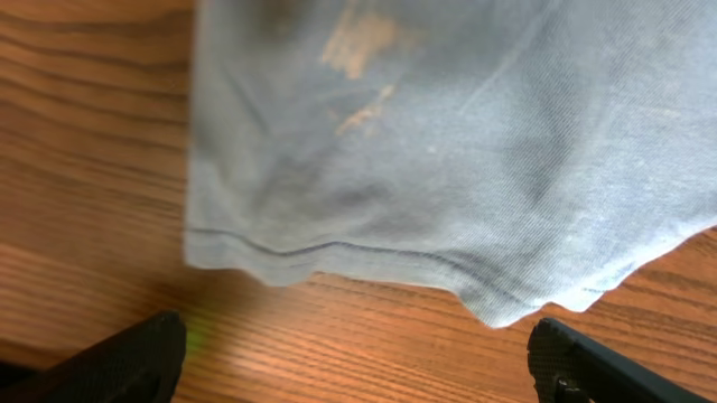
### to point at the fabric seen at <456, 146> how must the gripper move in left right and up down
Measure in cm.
Right: 3.3 centimeters; up: 3.6 centimeters.

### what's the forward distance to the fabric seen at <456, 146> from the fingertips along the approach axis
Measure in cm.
4.5 centimeters.

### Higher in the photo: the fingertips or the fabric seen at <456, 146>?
The fabric seen at <456, 146>.

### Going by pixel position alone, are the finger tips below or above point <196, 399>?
Above.

